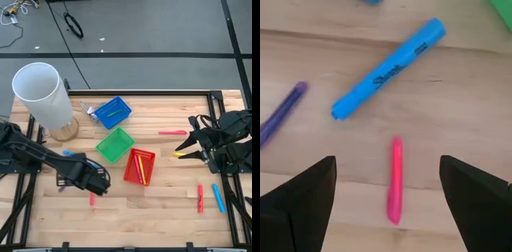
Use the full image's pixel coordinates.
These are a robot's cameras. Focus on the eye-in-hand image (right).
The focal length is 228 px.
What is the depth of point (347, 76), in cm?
21.1
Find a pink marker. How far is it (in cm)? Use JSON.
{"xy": [393, 183], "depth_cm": 22.3}
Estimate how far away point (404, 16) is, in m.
0.200
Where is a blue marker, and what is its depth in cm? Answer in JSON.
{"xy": [388, 68], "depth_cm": 19.3}
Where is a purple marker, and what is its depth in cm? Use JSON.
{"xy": [275, 120], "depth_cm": 21.5}
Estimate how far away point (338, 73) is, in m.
0.211
